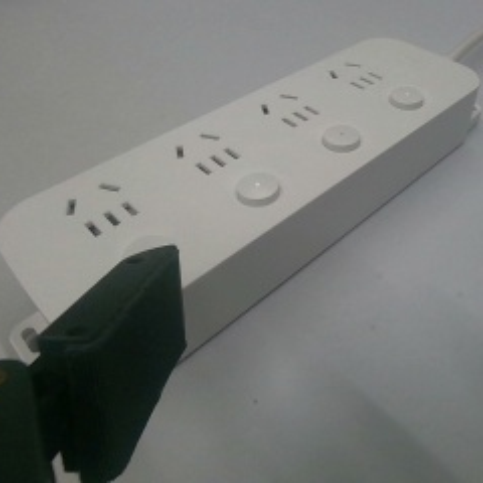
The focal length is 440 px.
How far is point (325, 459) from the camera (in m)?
0.121
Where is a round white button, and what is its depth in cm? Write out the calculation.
Location: (256, 190)
Opposite edges: (236, 190), (278, 190)
Size in pixels = 278 - 236 = 42 px
True size ≈ 1.4 cm
Depth = focal length · true size / size in pixels = 440 · 1.4 / 42 = 14.7 cm
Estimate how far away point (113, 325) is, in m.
0.066
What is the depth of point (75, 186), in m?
0.148
